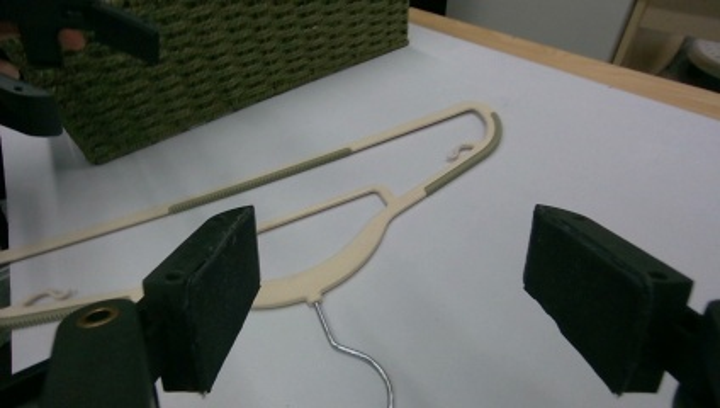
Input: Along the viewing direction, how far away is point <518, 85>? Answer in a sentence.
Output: The camera is 36.7 cm from point <518, 85>.
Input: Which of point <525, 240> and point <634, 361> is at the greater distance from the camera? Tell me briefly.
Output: Point <525, 240>, by depth.
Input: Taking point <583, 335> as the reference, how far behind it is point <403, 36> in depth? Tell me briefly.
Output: 37.2 cm.
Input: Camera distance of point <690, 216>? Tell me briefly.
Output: 23.0 cm from the camera.
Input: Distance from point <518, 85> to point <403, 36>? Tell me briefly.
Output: Roughly 16.2 cm.
